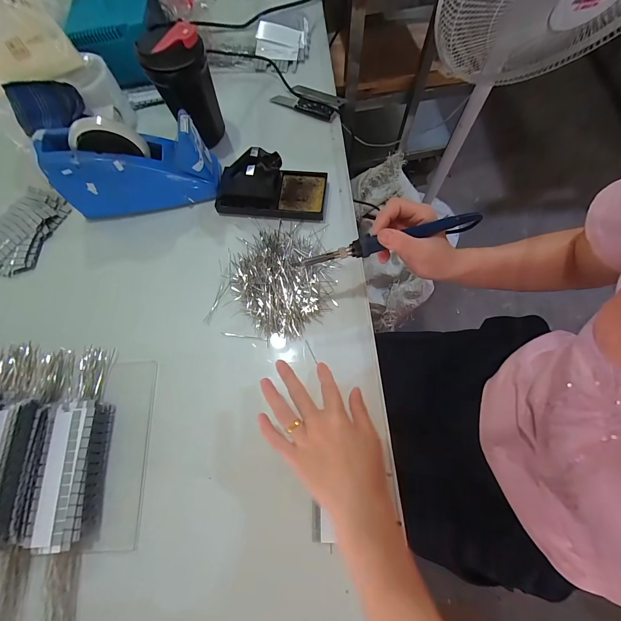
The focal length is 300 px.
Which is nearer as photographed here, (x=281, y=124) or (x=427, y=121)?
(x=281, y=124)

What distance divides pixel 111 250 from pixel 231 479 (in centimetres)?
36.7

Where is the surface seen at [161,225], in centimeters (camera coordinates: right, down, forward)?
(-22.7, -12.9, 46.1)

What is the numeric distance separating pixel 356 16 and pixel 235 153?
807mm

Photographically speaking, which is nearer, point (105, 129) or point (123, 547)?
point (123, 547)

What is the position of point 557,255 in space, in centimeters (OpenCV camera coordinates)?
(31.2, -7.0, 38.3)

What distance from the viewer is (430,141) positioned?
1.33 meters

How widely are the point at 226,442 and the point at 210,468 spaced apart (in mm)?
32

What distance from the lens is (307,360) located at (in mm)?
385

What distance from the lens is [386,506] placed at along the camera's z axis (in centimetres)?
25.1

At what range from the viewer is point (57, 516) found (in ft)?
1.01

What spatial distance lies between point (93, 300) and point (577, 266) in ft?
2.10

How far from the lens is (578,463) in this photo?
256 mm

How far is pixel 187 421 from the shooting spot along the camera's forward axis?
0.37m

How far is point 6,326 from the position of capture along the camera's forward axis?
38.6 centimetres

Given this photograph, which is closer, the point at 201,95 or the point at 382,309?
the point at 201,95

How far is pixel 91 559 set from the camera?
12.72 inches

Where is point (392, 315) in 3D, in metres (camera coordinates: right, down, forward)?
(0.227, 0.013, 0.843)

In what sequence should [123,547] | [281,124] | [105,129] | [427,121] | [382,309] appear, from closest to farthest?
[123,547] → [105,129] → [281,124] → [382,309] → [427,121]

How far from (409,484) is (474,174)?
5.132ft

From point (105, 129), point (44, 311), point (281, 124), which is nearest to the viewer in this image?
point (105, 129)

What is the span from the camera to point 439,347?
0.57 m

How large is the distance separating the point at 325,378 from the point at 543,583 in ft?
1.17
